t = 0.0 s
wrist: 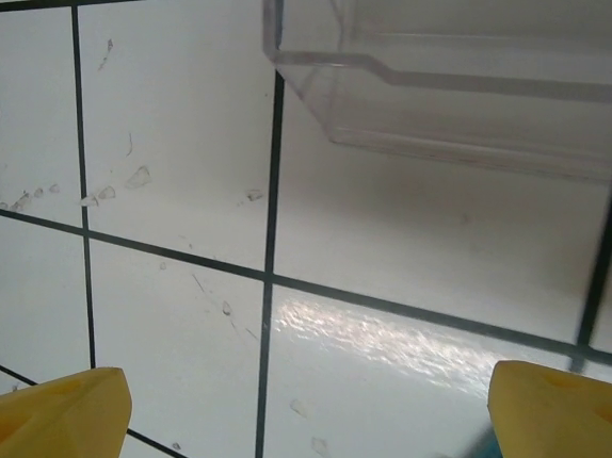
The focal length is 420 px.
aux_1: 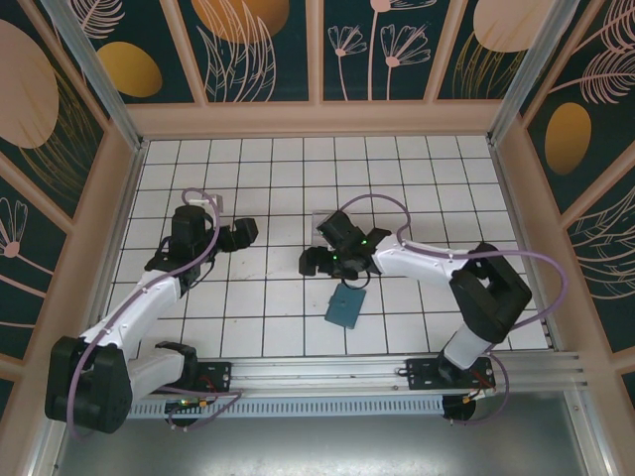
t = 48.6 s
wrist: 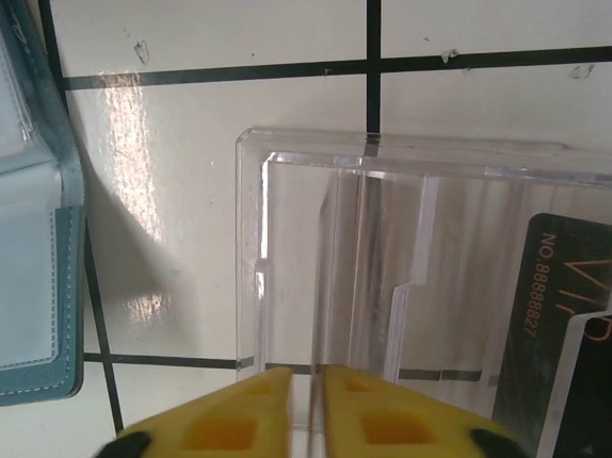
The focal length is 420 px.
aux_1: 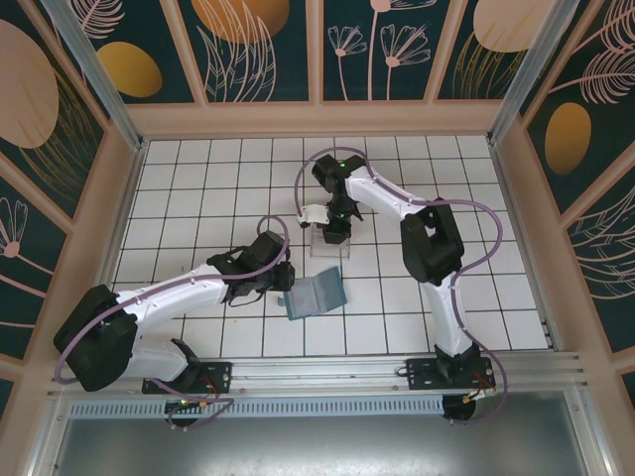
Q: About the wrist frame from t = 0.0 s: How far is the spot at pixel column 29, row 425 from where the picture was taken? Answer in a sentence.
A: The range from the camera to the spot at pixel column 29, row 425 is 0.065 metres.
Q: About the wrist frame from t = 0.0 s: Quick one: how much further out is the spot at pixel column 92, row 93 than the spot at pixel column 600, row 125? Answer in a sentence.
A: From the viewpoint, the spot at pixel column 92, row 93 is farther than the spot at pixel column 600, row 125 by approximately 0.073 metres.
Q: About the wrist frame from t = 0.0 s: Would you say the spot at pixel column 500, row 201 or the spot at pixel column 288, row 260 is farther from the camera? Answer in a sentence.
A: Between the spot at pixel column 500, row 201 and the spot at pixel column 288, row 260, the one lying at greater depth is the spot at pixel column 288, row 260.
